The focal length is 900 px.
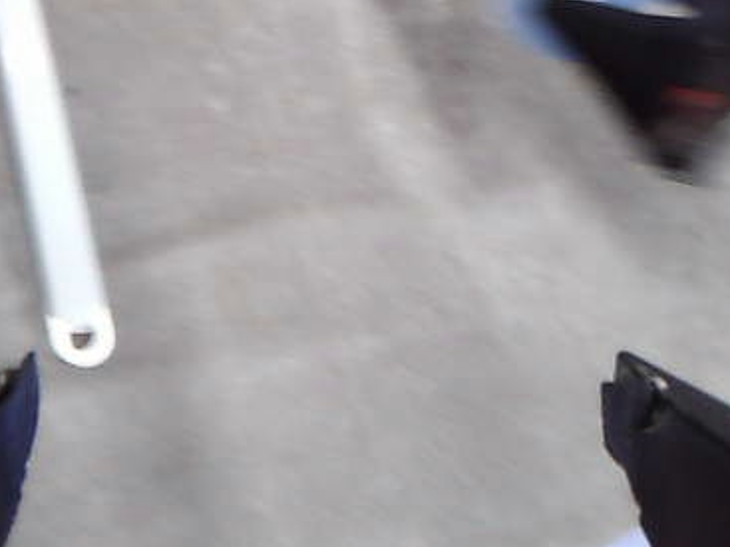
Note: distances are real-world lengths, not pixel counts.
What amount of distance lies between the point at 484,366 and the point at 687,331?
5.23 inches

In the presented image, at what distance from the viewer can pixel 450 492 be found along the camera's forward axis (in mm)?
364

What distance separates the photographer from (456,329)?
40.2cm

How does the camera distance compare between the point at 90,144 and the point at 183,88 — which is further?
the point at 183,88

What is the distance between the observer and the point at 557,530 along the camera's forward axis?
380 mm

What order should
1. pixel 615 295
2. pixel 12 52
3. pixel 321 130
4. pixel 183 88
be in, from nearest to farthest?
pixel 12 52 < pixel 183 88 < pixel 321 130 < pixel 615 295

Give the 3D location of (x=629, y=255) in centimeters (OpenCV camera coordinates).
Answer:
(13.7, -1.0, 47.7)

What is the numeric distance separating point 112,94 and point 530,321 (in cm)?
21.4

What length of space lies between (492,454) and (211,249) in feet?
0.468

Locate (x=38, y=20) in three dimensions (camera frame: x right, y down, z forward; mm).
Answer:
(-130, -101, 349)

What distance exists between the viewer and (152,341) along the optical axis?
0.333m

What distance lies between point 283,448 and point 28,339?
0.100 m

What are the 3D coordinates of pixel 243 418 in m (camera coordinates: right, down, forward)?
(-0.045, 0.053, 0.337)

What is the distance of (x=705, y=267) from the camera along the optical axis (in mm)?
500

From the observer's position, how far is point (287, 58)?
0.428 m

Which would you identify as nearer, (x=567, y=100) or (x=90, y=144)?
(x=90, y=144)

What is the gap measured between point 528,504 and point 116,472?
0.168 meters

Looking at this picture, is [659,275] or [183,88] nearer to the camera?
[183,88]

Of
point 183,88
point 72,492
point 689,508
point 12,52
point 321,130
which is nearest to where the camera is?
point 689,508

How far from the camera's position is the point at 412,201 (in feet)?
1.394

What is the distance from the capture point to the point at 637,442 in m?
0.127

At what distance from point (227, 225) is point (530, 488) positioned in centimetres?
16.5

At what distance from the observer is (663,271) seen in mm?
484
